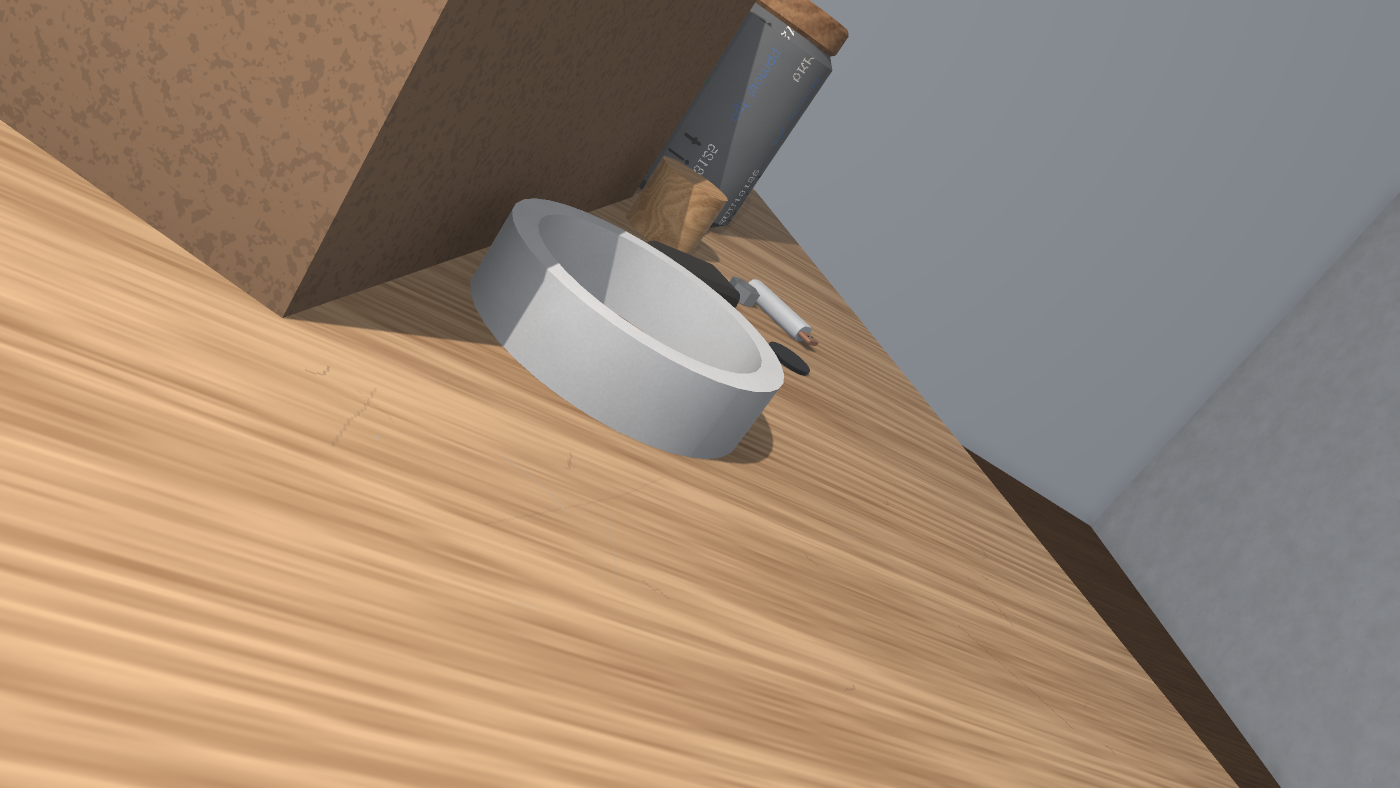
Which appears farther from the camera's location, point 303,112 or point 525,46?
point 525,46

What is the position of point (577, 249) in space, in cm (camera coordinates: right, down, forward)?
(-3.9, -4.6, 31.5)

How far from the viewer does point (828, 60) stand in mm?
504

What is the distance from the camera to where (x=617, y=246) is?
32.1 cm

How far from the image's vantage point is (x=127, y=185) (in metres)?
0.204

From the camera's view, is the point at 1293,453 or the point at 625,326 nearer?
the point at 625,326

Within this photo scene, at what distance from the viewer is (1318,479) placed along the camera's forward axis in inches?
117.67

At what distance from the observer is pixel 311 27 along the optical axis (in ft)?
0.619

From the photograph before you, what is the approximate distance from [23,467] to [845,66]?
3196 mm

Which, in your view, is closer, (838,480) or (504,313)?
(504,313)

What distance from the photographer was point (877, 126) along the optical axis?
3186 mm

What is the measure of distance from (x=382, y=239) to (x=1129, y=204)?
11.371 feet

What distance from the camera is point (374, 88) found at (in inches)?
7.47

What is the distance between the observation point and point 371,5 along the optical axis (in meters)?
0.186

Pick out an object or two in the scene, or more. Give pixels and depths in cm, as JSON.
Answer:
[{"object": "plug", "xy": [783, 314], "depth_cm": 44.6}, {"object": "nut", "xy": [745, 291], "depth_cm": 44.0}]

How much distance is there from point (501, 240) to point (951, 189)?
10.463ft

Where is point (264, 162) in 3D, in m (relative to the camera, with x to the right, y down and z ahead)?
(-0.086, -0.046, 0.198)

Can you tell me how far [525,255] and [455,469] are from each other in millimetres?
77
